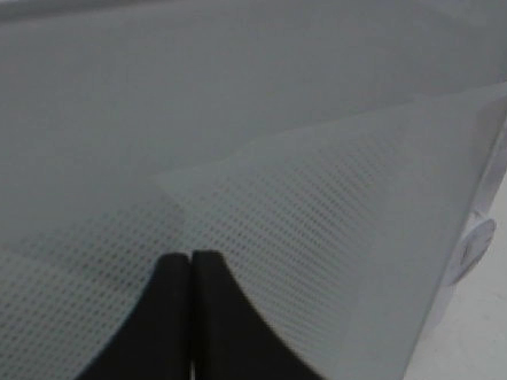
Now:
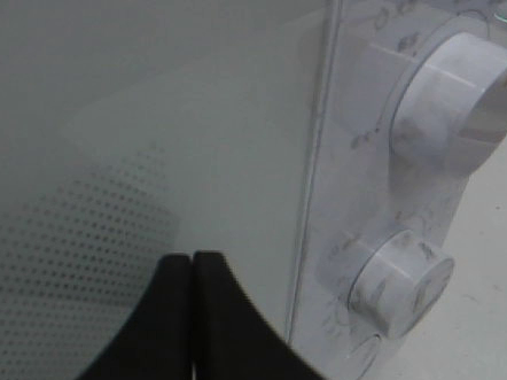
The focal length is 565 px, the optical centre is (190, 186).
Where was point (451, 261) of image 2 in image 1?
[493, 223]
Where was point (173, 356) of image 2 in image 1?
on the gripper
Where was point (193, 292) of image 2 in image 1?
on the gripper
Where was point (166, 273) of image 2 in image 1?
on the gripper
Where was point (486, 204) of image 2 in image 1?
out of view
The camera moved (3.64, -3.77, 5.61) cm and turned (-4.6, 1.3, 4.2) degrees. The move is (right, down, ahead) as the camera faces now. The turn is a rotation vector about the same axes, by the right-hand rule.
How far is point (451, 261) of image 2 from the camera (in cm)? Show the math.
Match in image 1: (493, 223)
Lens distortion: small
With the camera's turn undone = (493, 223) rotated by (4.6, -1.3, -4.2) degrees = (477, 156)
Disparity in y = 156 - 261 = -105 px
Pixels from centre = 156 - 186 = -30 px
Depth = (focal length * move down - pixels from centre * move ahead) / disparity = (565 * (-3.77) - (-30) * 5.61) / (-105) = (-2130.05 - (-168.3)) / (-105) = -1961.75 / (-105) = 18.7 cm
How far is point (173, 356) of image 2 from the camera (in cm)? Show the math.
Match in image 1: it moves with the camera, so can't triangulate
Estimated depth ~ 8.1 cm
